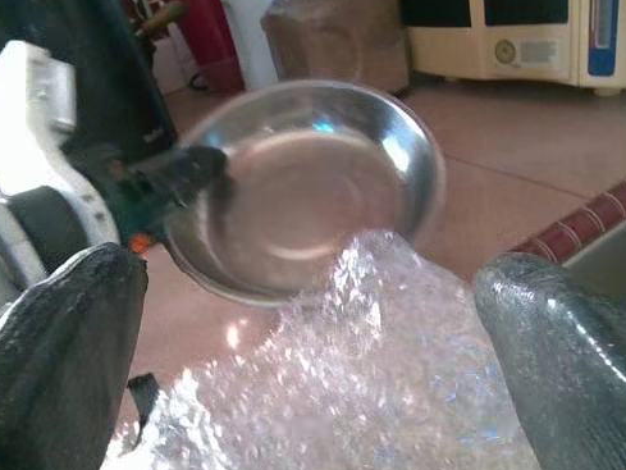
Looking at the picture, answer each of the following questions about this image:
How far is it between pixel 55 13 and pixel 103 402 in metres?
0.402

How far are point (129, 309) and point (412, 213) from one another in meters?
0.209

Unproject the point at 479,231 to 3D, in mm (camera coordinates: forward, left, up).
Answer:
(299, -95, 2)

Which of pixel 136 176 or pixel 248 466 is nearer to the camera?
pixel 248 466

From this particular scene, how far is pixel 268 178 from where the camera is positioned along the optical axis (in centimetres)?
31.0

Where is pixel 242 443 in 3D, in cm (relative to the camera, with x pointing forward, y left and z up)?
(16.7, 2.3, -6.9)

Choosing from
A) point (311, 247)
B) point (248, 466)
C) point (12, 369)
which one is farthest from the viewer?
point (311, 247)

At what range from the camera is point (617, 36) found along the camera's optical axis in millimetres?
349

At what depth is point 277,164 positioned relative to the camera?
0.314 meters

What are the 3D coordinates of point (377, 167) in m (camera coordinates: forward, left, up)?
(0.298, -0.036, 0.039)

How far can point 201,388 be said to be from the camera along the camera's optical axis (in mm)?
195

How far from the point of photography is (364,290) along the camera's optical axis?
0.187m

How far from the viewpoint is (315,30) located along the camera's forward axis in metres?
0.461

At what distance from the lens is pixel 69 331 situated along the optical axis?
0.066m

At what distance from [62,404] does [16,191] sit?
201 millimetres

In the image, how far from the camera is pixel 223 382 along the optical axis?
192 millimetres

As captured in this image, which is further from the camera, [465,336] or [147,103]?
[147,103]

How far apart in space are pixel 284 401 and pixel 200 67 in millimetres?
644

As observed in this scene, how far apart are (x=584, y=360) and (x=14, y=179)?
0.238 metres

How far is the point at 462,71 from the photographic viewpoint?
0.466 metres

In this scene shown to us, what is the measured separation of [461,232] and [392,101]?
0.085 metres

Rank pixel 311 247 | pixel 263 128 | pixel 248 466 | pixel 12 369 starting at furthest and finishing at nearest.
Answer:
1. pixel 263 128
2. pixel 311 247
3. pixel 248 466
4. pixel 12 369
